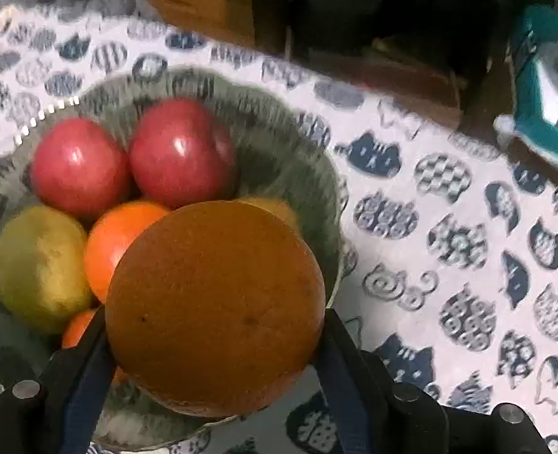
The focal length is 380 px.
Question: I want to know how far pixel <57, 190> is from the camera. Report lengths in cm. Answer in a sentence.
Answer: In camera coordinates, pixel <57, 190> has a depth of 20.4 centimeters.

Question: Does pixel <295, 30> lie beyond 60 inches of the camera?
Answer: no

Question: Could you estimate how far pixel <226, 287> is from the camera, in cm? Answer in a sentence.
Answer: From the viewpoint of this photo, pixel <226, 287> is 8.8 centimeters away.

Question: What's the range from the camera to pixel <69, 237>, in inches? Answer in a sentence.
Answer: The distance from the camera to pixel <69, 237> is 7.8 inches.

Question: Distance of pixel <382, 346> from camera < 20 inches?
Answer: yes

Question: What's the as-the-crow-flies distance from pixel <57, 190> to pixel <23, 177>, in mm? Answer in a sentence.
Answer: In the real scene, pixel <57, 190> and pixel <23, 177> are separated by 67 millimeters, point to point.

